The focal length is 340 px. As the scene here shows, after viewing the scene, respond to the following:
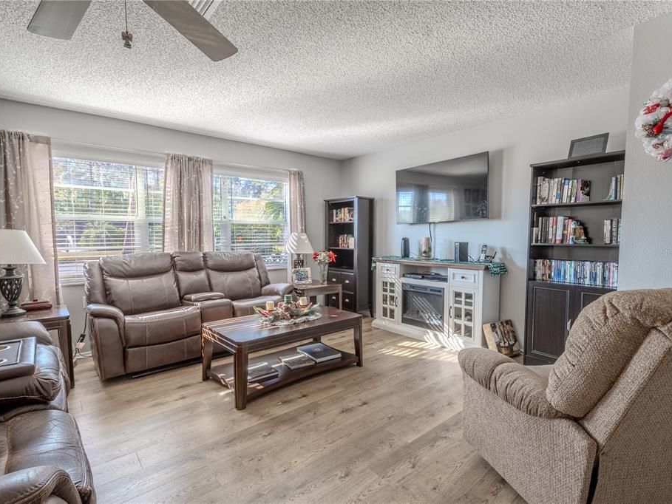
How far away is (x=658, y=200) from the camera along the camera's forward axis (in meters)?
2.00

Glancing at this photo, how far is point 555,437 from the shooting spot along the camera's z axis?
4.36 ft

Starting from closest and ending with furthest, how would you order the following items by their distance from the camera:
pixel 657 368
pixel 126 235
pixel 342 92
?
pixel 657 368 < pixel 342 92 < pixel 126 235

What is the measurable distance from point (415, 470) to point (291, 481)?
631 millimetres

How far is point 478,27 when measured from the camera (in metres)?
2.11

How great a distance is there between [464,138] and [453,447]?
3.44 meters

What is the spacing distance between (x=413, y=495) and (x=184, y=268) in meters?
3.17

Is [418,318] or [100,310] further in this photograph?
[418,318]

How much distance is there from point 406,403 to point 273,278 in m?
3.06

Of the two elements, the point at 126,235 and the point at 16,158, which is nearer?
the point at 16,158

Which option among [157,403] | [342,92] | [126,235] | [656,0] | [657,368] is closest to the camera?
[657,368]

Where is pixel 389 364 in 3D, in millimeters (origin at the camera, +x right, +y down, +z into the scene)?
(493, 1055, 3208)

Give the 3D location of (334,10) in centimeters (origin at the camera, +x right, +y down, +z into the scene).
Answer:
(-1, -137, 193)

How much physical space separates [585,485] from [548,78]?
2867 mm

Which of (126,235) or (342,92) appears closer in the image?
(342,92)

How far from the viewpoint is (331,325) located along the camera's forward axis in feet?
9.45

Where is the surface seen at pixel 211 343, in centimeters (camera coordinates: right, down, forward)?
(-102, 75, 275)

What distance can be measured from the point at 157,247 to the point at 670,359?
4359mm

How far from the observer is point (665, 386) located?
1094 millimetres

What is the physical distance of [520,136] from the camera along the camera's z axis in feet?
12.1

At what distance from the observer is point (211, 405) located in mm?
2390

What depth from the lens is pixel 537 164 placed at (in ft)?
10.3

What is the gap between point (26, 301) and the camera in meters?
3.11
